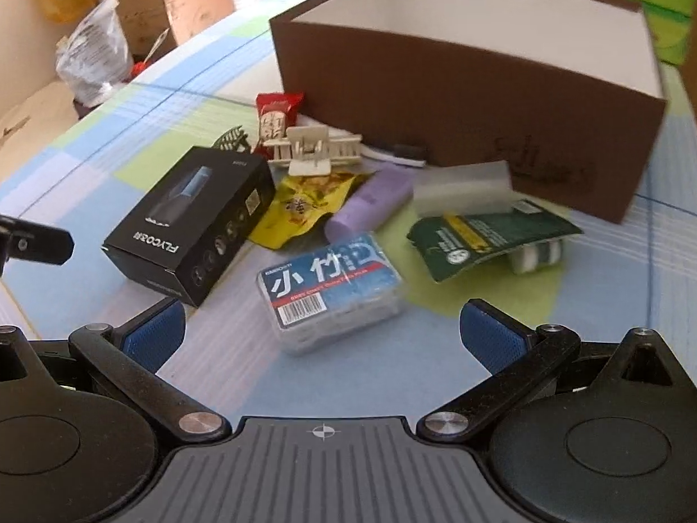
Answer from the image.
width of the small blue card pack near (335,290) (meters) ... 0.056
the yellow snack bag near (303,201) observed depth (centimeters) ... 32.4
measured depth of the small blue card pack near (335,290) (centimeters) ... 24.7
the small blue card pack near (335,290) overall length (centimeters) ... 8.0
